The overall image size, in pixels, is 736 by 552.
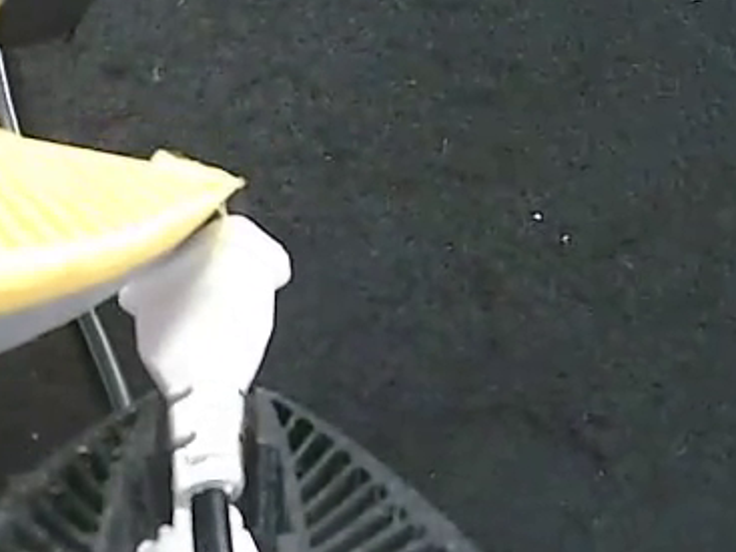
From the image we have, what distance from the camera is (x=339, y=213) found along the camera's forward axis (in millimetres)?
214

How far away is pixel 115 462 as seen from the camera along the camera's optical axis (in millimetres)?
106

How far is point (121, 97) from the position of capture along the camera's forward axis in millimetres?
208

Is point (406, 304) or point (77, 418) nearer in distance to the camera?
point (77, 418)

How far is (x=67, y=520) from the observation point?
9.5cm

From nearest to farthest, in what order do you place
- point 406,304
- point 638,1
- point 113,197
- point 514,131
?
point 113,197 → point 406,304 → point 514,131 → point 638,1

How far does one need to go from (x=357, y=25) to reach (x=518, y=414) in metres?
0.104

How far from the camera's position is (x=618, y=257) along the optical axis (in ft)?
0.760

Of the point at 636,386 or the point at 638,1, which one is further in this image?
the point at 638,1

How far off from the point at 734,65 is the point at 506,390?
119 millimetres

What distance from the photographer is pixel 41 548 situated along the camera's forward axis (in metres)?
0.090

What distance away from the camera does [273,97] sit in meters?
0.219

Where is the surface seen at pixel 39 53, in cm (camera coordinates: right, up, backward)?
(-7.6, 5.1, -20.5)

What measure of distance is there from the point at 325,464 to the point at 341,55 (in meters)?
0.142

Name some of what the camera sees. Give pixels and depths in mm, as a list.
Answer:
- white two-prong plug (203, 306): 126 mm

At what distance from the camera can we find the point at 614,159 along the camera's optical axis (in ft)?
0.791

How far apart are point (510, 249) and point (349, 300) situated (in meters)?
0.043

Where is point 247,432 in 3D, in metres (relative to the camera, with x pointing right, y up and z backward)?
(-0.016, -0.021, -0.121)
